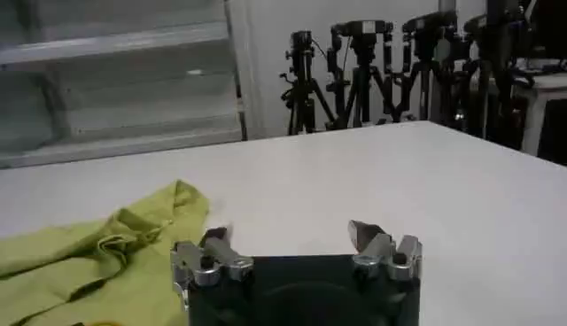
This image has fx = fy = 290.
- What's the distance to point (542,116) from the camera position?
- around 1170 millimeters
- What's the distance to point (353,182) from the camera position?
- around 403 millimeters
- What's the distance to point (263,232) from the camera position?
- around 308 millimeters
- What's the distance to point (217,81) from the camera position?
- around 1409 millimeters
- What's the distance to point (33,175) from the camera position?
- around 603 millimeters
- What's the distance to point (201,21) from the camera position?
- around 1366 millimeters
